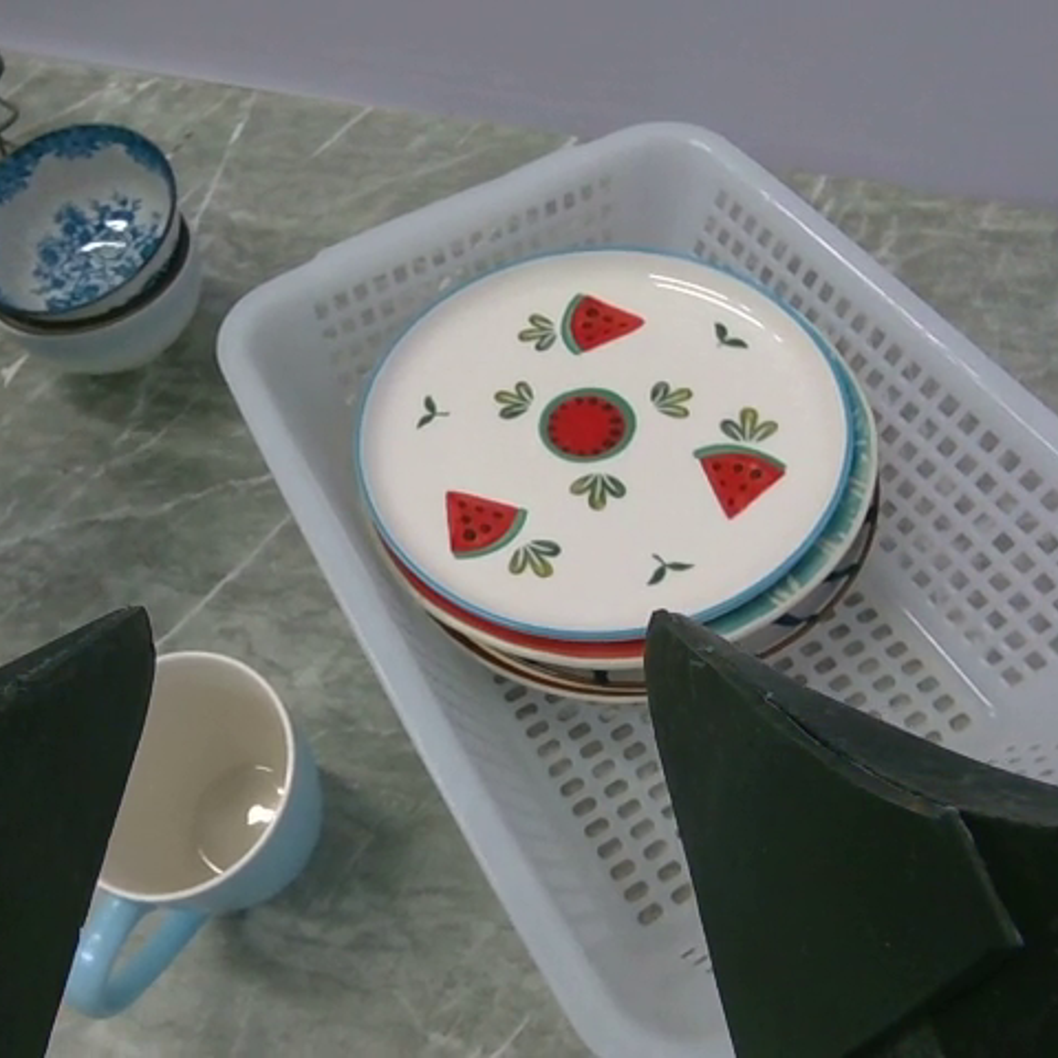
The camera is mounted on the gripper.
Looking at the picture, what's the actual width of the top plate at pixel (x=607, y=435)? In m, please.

0.203 meters

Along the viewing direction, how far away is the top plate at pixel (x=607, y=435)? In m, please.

0.375 meters

